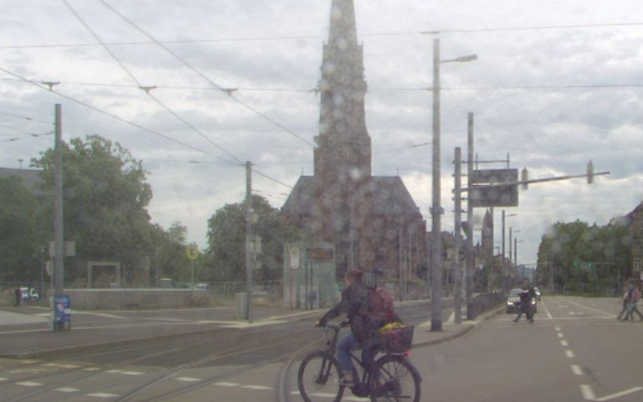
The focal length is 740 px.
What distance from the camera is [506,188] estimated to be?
98.3 ft

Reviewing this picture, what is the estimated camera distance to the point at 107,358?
1619 centimetres

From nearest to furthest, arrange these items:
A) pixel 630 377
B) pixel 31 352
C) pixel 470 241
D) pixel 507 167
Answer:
1. pixel 630 377
2. pixel 31 352
3. pixel 507 167
4. pixel 470 241

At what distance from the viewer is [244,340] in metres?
21.5

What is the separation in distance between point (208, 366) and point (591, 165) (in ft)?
66.5

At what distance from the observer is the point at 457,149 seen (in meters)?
30.4

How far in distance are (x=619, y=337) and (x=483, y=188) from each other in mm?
11238

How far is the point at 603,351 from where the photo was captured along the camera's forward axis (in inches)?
621

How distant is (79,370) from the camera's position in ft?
45.3

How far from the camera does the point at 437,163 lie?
23621mm

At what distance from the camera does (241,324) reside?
3027 cm

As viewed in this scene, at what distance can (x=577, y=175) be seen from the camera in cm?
2897

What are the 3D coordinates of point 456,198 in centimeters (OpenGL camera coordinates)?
(561, 11, -3018)

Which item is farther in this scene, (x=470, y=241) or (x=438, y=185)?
(x=470, y=241)

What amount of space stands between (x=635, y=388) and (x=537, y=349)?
6521 millimetres

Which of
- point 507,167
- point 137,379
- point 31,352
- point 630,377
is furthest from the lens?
point 507,167

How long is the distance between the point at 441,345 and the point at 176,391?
9017 millimetres

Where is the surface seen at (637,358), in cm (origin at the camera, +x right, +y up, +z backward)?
(646, -307, -1421)

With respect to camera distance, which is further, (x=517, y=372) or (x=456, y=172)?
(x=456, y=172)

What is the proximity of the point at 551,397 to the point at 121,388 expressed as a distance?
6.34 m

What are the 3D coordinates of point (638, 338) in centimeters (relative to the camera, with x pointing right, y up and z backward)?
(859, -355, -1886)

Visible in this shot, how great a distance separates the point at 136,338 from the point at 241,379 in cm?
1033

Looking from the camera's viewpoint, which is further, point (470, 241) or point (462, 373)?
point (470, 241)
